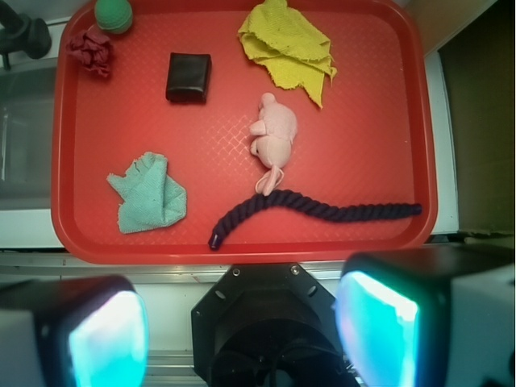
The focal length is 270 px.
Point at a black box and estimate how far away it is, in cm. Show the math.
Location: (189, 78)
Endpoints: (187, 103), (189, 54)
Size in pixels = sqrt((189 - 187)**2 + (103 - 54)**2) = 49 px
Real size ~ 4.8 cm
Depth = focal length * real size / size in pixels = 270 * 4.8 / 49 = 26.4 cm
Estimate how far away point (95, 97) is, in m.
0.282
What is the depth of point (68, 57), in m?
0.270
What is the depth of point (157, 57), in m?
0.286
